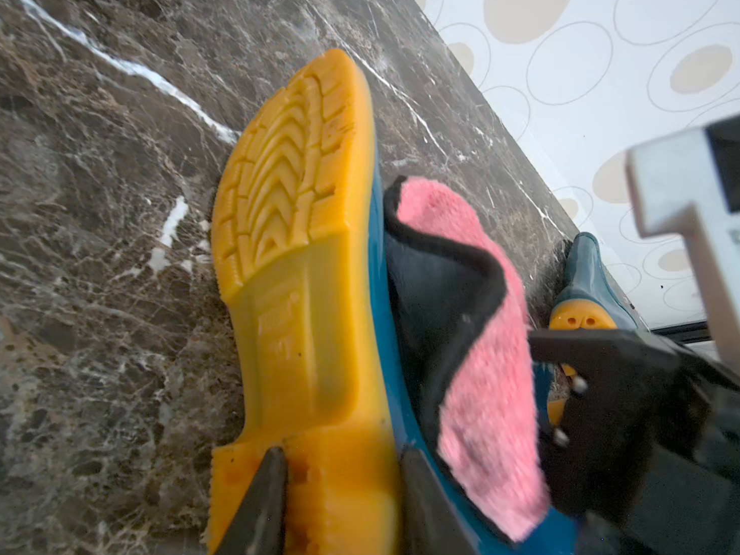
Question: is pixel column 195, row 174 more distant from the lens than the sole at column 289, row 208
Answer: Yep

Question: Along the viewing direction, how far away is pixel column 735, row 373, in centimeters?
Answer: 12 centimeters

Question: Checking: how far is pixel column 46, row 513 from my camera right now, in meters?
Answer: 0.10 meters

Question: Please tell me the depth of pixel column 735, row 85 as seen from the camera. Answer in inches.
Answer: 19 inches

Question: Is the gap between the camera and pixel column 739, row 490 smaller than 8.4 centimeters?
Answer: Nope

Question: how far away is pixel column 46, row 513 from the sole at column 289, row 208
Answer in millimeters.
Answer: 121 millimeters

